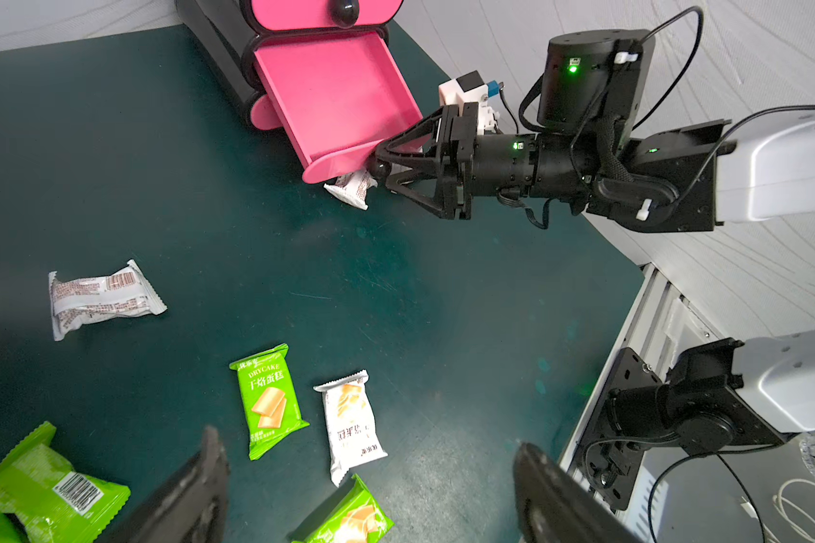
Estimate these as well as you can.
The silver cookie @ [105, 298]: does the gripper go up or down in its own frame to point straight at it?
Move the gripper down.
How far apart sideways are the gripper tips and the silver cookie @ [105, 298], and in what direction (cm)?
Probably 22.3 cm to the left.
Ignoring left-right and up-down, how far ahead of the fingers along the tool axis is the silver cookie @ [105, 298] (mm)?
170 mm ahead.
